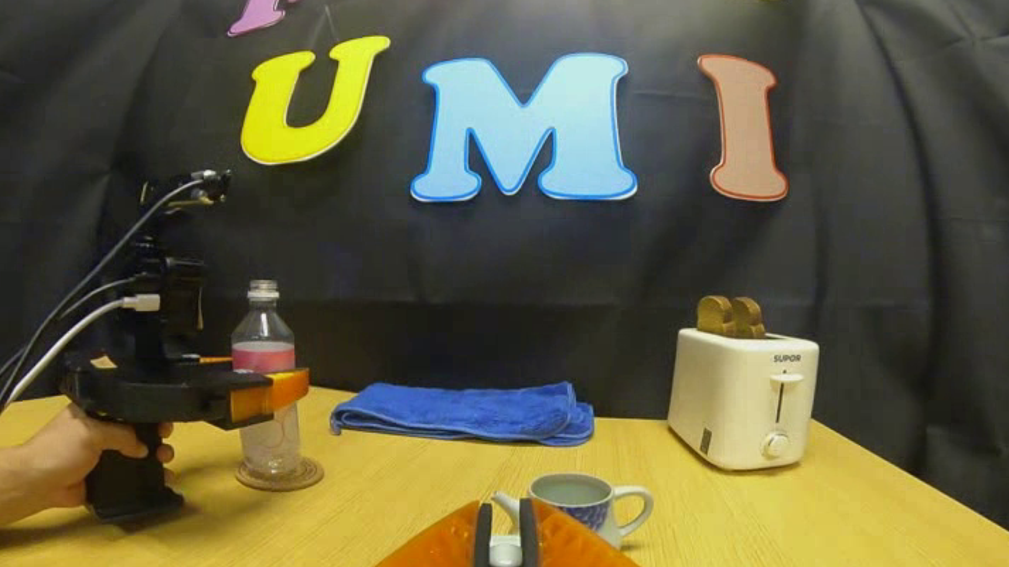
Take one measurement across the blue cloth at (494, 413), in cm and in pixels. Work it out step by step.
Real size ~ 36.7 cm
Opposite edges: (331, 413), (592, 413)
Size in pixels = 592 - 331 = 261 px
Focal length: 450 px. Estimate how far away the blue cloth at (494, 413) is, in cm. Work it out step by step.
Depth = focal length * real size / size in pixels = 450 * 36.7 / 261 = 63.3 cm
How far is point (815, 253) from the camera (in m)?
0.621
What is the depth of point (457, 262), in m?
0.699
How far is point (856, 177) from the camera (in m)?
0.587
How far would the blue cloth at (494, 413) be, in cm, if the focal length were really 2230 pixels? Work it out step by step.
Depth = focal length * real size / size in pixels = 2230 * 36.7 / 261 = 313.6 cm
